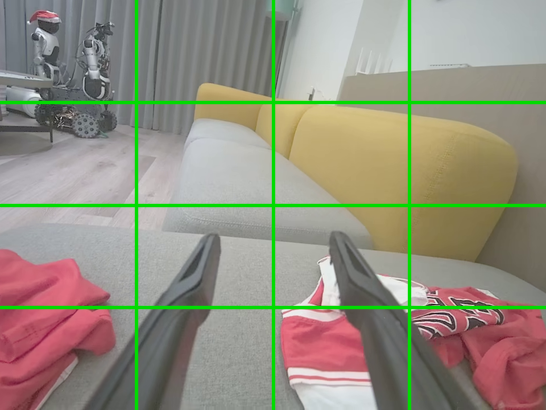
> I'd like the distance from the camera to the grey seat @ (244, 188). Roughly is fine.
800 mm
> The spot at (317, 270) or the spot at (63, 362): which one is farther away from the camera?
The spot at (317, 270)
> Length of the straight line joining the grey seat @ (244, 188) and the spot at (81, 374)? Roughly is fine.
622 mm
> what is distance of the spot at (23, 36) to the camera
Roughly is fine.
2827 mm
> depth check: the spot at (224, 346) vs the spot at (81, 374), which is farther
The spot at (224, 346)
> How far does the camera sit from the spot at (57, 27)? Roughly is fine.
2692 mm
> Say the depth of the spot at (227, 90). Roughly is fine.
2750 mm
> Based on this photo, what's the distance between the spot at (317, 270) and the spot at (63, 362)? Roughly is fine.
330 mm
